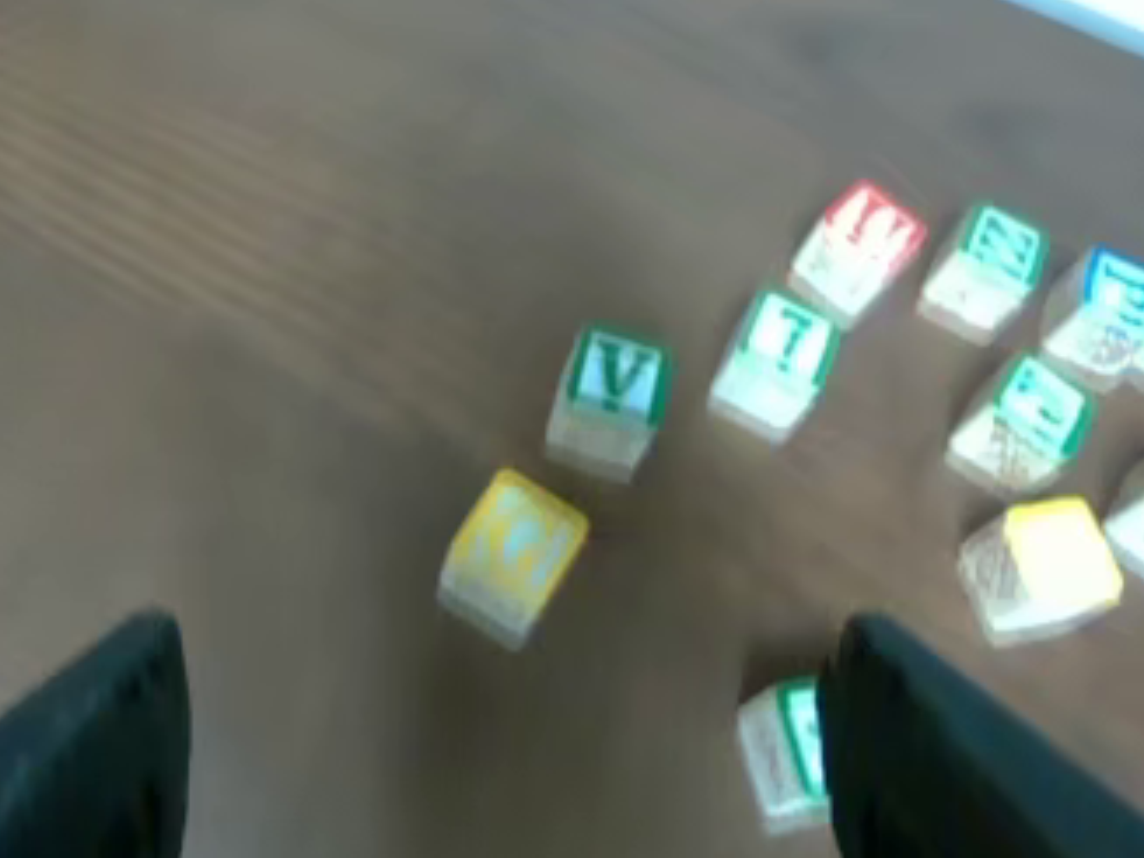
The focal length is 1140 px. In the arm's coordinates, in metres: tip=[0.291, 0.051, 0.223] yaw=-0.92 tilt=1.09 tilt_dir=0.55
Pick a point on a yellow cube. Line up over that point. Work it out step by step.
Yellow cube: at (516, 548)
Spot straight below the gripper: below the image
Offset right in the image ~ 0.043 m
Offset up in the image ~ 0.094 m
Image right, in the arm's axes = (cos(yaw), sin(yaw)) = (cos(-0.92), sin(-0.92)) = (0.606, -0.796)
Image up, in the arm's axes = (-sin(yaw), cos(yaw)) = (0.796, 0.606)
Move = offset right * image right + offset up * image up = 0.043 * (0.606, -0.796) + 0.094 * (0.796, 0.606) = (0.101, 0.023) m
Goal = tip + move = (0.291, 0.051) + (0.101, 0.023) = (0.392, 0.074) m
Distance to move = sqrt(0.101**2 + 0.023**2) = 0.104 m
Lined up before the move (within 0.02 m)? 0.104 >= 0.02, so no
